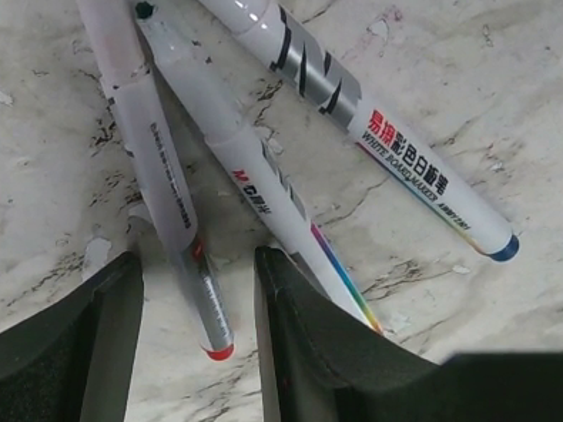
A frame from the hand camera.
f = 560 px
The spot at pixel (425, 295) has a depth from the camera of 7.0 in.
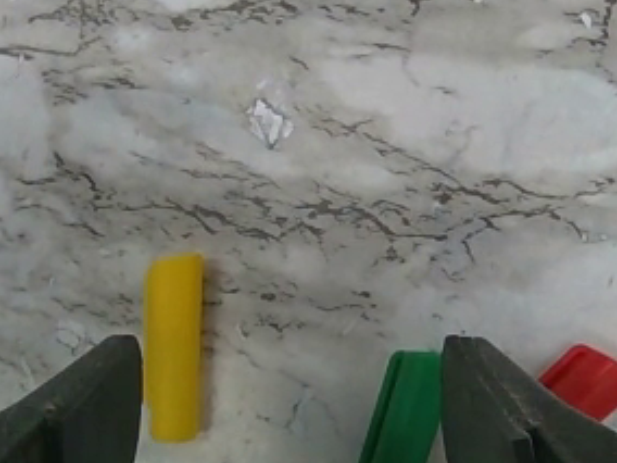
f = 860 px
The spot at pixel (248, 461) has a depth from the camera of 7.6 in.
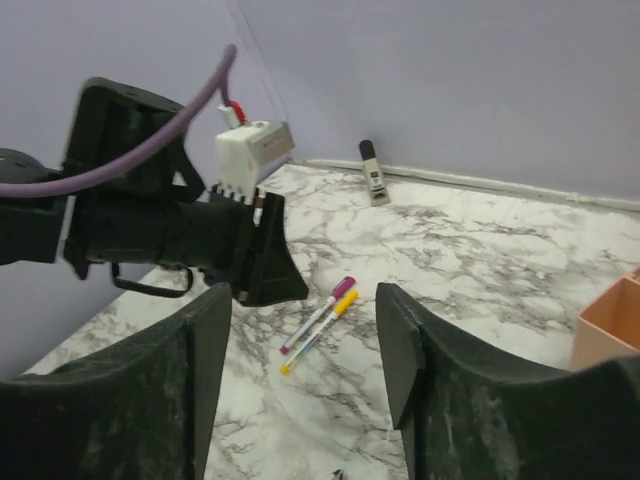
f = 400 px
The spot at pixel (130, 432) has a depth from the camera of 2.6 in.
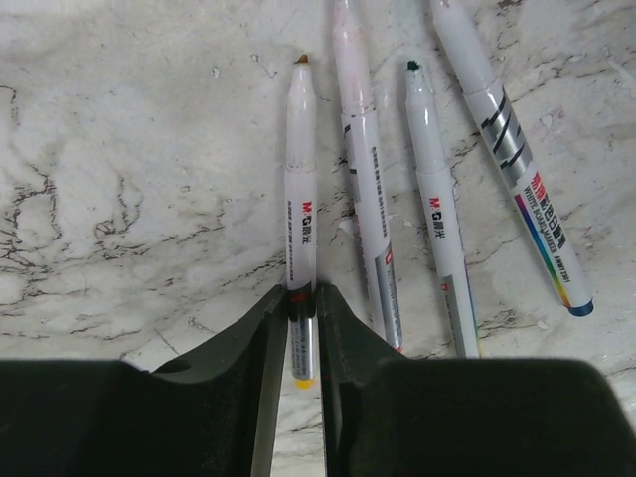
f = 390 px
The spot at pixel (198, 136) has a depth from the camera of 4.6 in.
